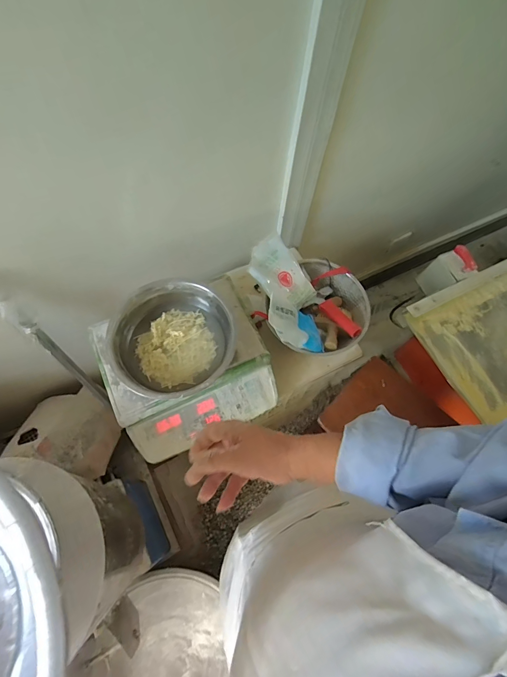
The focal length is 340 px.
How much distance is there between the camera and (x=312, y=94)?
0.562 m

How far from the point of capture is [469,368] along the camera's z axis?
902 millimetres

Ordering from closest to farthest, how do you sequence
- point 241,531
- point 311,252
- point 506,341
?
point 241,531, point 506,341, point 311,252

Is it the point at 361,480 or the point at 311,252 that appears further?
the point at 311,252

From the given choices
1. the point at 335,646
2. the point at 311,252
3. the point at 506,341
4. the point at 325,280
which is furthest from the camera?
the point at 311,252

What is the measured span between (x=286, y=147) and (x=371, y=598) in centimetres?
69.7

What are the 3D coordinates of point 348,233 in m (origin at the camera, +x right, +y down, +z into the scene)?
(0.463, -0.510, 1.640)

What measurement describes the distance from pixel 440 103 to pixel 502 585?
5.231 feet

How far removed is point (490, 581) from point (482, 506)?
0.089m

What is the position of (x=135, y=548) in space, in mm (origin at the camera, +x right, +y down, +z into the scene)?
(-274, 489, 783)

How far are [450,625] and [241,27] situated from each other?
2.413 ft

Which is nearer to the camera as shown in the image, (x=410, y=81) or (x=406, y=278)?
(x=410, y=81)

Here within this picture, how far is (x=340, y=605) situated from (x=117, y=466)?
3.497ft

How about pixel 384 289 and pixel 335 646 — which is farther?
pixel 384 289

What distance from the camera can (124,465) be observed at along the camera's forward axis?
115.1 cm

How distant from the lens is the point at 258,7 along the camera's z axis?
49.6cm

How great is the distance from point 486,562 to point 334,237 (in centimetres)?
165.3

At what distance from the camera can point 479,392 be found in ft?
2.876

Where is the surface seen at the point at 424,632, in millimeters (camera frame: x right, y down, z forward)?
(95, 163, 187)

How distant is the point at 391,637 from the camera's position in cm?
19.7

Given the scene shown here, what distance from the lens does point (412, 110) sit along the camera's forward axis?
1301 millimetres

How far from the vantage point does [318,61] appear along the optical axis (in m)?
0.519

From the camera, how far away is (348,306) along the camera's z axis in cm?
83.2
